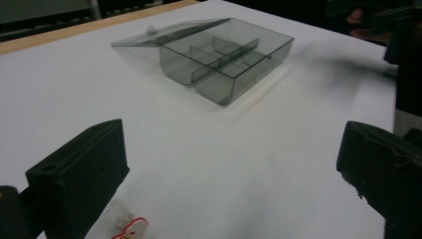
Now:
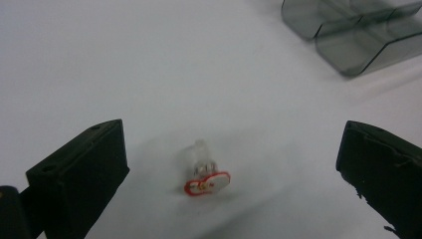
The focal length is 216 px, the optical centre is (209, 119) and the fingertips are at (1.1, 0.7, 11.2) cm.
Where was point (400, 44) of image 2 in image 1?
[253, 69]
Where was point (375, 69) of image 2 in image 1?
[241, 92]
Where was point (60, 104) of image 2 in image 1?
out of view
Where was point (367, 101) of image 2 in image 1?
[242, 118]
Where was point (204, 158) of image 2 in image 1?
[120, 214]
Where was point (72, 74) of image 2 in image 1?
out of view
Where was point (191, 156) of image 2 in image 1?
[110, 217]
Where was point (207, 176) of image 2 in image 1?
[125, 227]
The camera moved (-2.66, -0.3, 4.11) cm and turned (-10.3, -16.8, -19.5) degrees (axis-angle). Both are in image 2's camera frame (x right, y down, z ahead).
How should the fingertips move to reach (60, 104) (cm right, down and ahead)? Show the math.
Same point in image 1: out of view, so can't triangulate
Depth by eye ≈ 15.8 cm
Right of the camera ≈ -11.1 cm
Down from the camera ≈ -1.1 cm
Offset = (right, down, depth) - fingertips = (-11.1, -1.1, 15.8) - (1.1, 0.7, 11.2) = (-12.2, -1.8, 4.6) cm
If I closed now, would that point be between the fingertips? no
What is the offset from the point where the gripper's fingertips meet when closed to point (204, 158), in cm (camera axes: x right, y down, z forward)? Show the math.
Same point in image 1: (120, 214)
Lens distortion: small
With the camera's turn undone = (120, 214) rotated by (10.3, 16.8, 19.5) degrees = (173, 145)
Shift in x = 173 - 204 = -31 px
Pixels from centre = 173 - 209 = -36 px
Depth = (focal length × move right - pixels from centre × move ahead) / shift = (216 × (-2.66) - (-36) × 4.11) / (-31) = (-574.56 - (-147.96)) / (-31) = -426.6 / (-31) = 13.8 cm
Right of the camera = (x - centre x) × depth / focal length = (204 - 209) × 13.8 / 216 = -0.3 cm
Down from the camera = (y - centre y) × depth / focal length = (158 - 119) × 13.8 / 216 = 2.5 cm
Offset = (right, down, depth) - fingertips = (-0.3, 2.5, 13.8) - (1.1, 0.7, 11.2) = (-1.4, 1.8, 2.6) cm
If I closed now, would that point be between the fingertips? no
